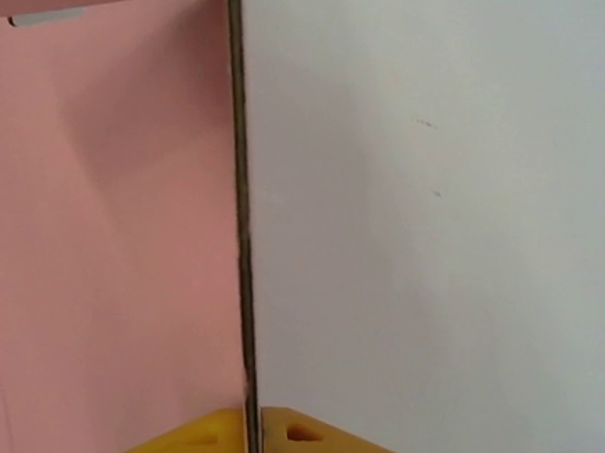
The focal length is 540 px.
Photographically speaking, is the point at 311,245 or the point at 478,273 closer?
the point at 311,245

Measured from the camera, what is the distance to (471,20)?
33.8 centimetres

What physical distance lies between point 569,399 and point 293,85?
0.225 meters

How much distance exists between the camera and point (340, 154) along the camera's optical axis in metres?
0.274

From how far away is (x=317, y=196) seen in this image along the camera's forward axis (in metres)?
0.263

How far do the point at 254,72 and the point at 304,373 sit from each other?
0.472 feet

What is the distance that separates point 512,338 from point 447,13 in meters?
0.191

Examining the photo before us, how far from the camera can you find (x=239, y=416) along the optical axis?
0.087 meters

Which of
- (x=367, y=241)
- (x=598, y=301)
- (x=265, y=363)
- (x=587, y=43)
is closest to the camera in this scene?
(x=265, y=363)

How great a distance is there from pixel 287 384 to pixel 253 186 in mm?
90

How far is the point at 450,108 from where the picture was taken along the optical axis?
1.030 feet

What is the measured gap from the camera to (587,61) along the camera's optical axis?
38.0 centimetres

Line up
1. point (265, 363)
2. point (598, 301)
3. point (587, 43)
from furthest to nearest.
point (587, 43)
point (598, 301)
point (265, 363)

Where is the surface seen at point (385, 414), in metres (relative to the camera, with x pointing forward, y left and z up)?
(0.254, -0.038, -0.088)

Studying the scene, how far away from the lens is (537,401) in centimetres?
29.6

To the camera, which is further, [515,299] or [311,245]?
[515,299]

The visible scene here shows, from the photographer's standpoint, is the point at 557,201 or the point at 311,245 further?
the point at 557,201

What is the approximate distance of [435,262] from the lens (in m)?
0.285

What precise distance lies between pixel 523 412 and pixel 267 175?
18.2cm

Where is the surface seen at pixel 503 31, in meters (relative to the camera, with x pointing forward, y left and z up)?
(0.348, -0.123, 0.121)

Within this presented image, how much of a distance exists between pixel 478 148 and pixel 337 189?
0.097 meters

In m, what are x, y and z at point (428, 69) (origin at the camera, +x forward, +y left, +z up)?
(0.313, -0.070, 0.088)

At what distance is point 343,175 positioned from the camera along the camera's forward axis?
0.894 ft
